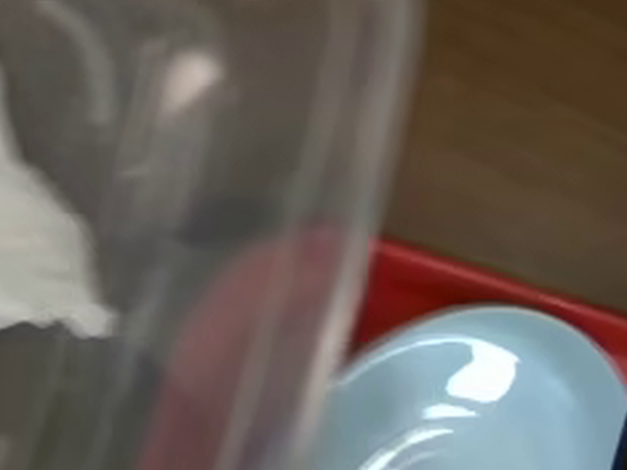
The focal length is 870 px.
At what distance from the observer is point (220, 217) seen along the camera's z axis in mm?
255

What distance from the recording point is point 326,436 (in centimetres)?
29.1

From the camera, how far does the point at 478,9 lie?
30.8 centimetres

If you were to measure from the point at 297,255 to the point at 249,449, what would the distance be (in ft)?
0.125

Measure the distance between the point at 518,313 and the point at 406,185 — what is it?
0.059 m

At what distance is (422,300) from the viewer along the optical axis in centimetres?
30.4

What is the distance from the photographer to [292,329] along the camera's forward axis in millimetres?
170

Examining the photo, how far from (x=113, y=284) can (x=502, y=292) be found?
0.145 meters

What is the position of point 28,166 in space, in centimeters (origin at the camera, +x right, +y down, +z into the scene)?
(-7.5, -1.8, 22.1)

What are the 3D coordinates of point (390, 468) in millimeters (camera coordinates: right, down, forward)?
(25, 78, 309)

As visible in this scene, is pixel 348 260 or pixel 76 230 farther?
pixel 76 230

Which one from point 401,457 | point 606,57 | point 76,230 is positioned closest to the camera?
point 76,230

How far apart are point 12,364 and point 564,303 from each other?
0.204 metres

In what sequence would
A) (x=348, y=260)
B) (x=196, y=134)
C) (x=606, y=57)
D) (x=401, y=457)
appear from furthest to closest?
(x=606, y=57) > (x=401, y=457) > (x=196, y=134) > (x=348, y=260)

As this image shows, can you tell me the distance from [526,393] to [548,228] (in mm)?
61

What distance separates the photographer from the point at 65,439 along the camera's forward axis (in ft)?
0.792

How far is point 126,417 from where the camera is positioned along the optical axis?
24.8 centimetres

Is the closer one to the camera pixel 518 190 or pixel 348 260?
pixel 348 260

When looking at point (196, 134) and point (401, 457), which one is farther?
point (401, 457)

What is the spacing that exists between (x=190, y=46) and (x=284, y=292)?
99 millimetres

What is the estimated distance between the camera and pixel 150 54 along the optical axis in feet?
0.776

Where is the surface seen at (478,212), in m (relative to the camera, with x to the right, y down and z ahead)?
(0.058, -0.009, 0.320)

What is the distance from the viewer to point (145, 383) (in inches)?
9.78
